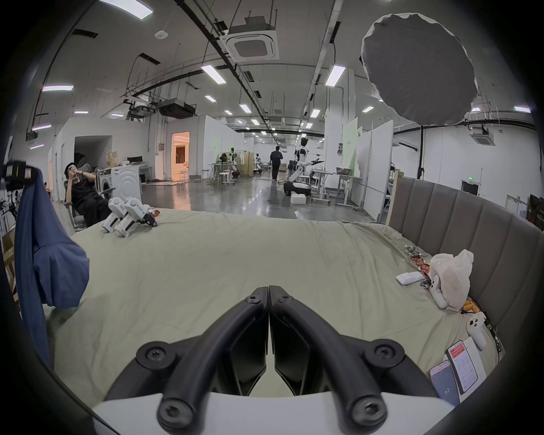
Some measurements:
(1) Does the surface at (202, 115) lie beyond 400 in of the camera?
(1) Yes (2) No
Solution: 2
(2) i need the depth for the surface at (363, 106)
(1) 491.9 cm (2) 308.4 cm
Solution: 1
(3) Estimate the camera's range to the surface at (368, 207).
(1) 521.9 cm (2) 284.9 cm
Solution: 2
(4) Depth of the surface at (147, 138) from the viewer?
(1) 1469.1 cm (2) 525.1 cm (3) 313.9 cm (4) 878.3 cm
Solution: 2
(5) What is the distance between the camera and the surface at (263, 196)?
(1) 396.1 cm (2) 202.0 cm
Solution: 1
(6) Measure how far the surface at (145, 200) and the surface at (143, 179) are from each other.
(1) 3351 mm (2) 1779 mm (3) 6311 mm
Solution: 1
